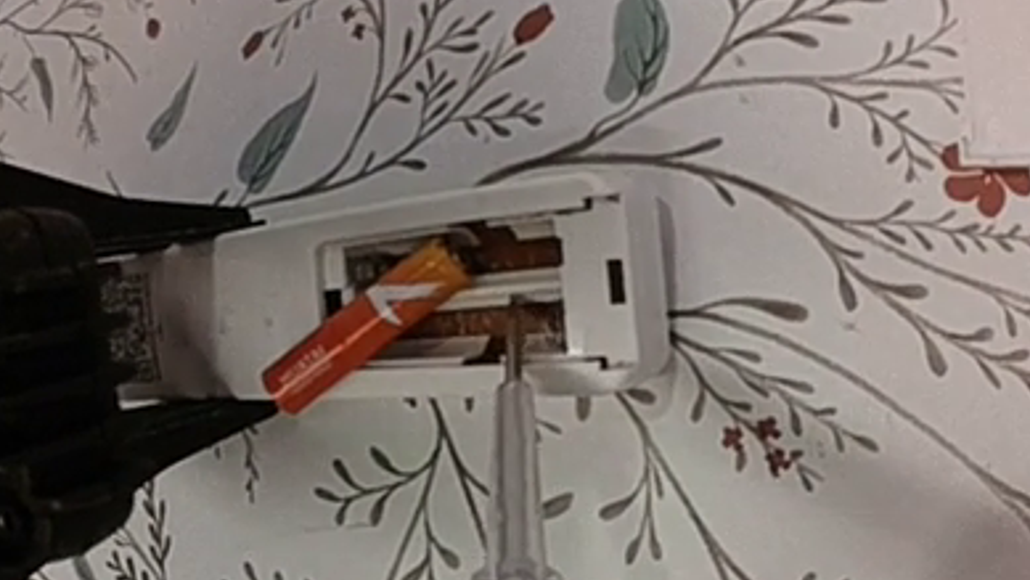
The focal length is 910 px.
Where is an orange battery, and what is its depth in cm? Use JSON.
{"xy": [427, 276], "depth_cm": 15.2}
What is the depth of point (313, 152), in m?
0.196
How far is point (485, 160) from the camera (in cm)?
17.2
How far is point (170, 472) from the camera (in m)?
0.223
